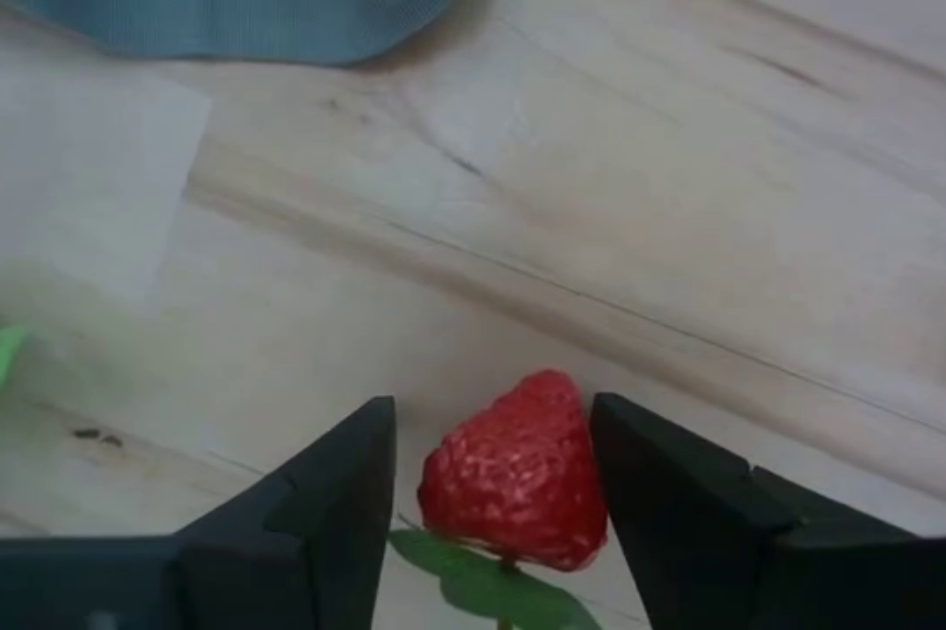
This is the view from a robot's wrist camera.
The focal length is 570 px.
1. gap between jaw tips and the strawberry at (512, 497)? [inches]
about 0.8 inches
